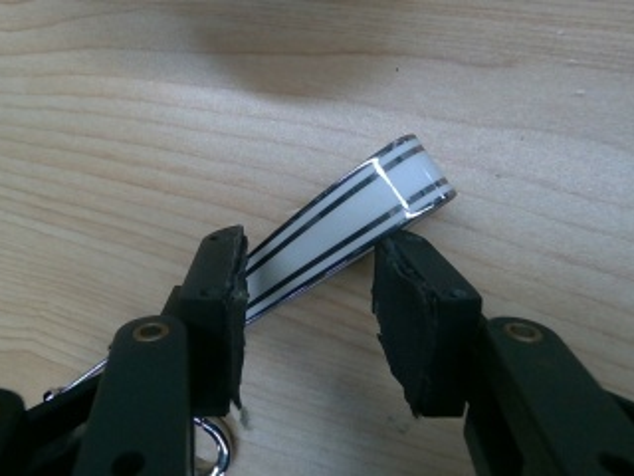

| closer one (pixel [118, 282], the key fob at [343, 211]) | The key fob at [343, 211] |
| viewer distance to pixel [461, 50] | 11.6 cm |
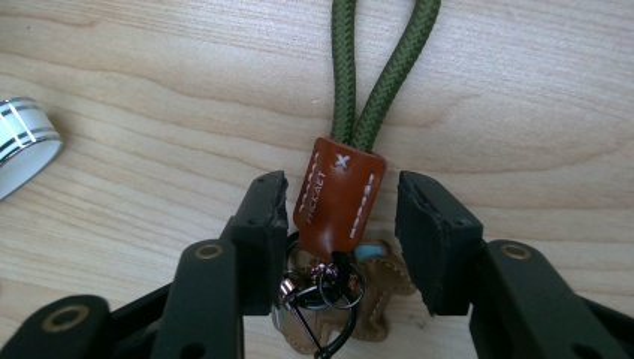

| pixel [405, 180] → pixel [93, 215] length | 12.7 cm |
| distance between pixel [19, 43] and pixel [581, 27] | 19.5 cm |
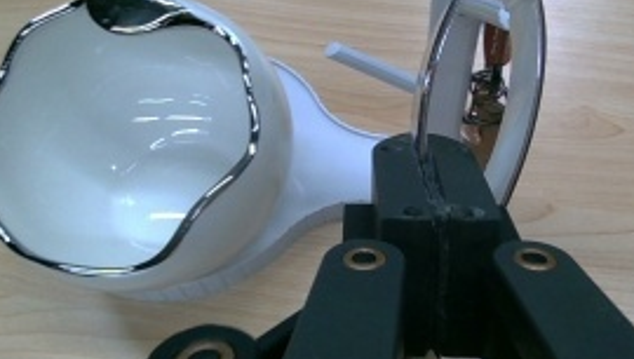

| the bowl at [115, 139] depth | 28.1 cm |
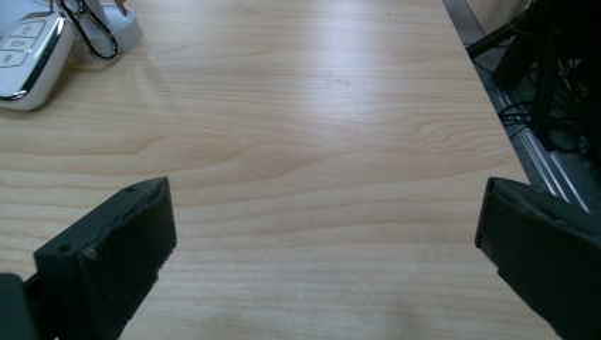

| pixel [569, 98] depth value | 107.5 cm |
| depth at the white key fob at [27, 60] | 17.8 cm |
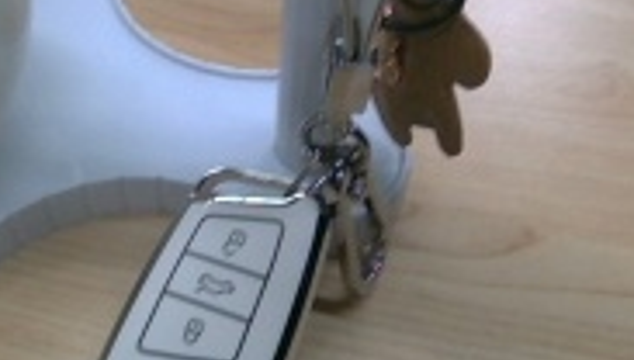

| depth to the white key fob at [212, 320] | 17.2 cm |
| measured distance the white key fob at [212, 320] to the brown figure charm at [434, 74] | 7.6 cm |
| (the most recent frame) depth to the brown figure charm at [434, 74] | 17.7 cm |
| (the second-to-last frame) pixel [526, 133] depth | 112.2 cm |
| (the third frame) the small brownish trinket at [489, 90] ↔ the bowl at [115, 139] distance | 19.2 cm |
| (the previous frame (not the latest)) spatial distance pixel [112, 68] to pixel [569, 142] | 139.9 cm |
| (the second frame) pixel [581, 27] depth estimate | 9.5 cm |
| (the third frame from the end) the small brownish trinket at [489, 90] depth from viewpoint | 21.0 cm |
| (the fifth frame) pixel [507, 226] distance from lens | 22.2 cm |
